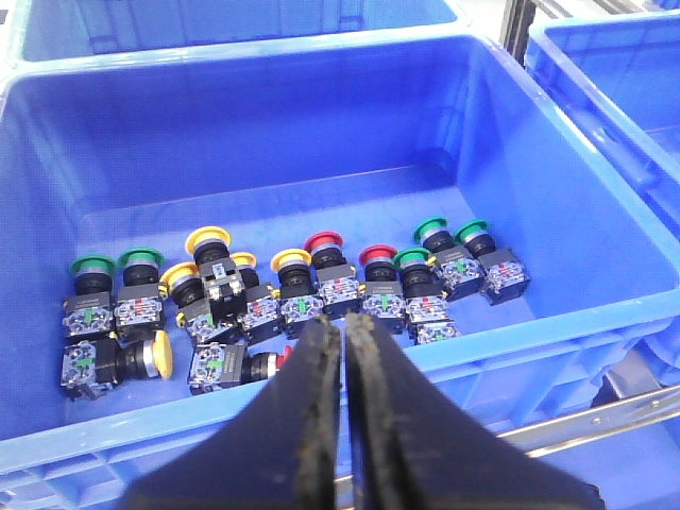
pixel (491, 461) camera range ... 2.3 in
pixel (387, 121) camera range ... 21.3 in
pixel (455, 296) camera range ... 18.7 in
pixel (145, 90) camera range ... 17.6 in
